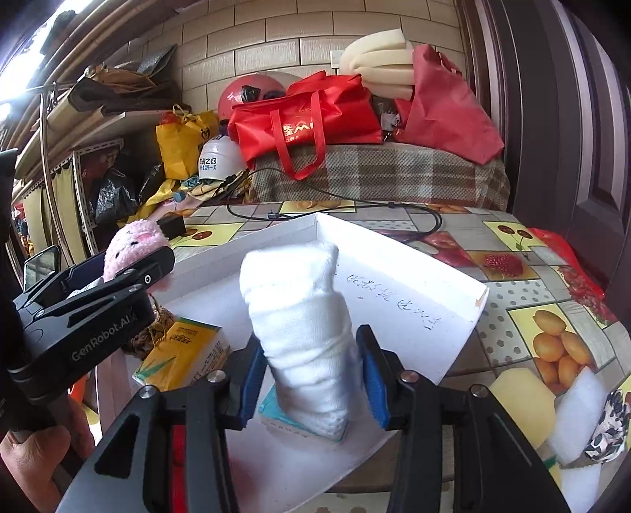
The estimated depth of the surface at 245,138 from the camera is 56.8 centimetres.
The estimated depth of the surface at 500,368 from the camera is 14.7 centimetres.
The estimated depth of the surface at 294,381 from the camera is 9.2 centimetres.
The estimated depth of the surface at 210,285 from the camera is 26.6 centimetres.
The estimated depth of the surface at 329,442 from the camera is 11.9 centimetres.
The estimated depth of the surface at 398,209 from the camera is 47.0 centimetres.
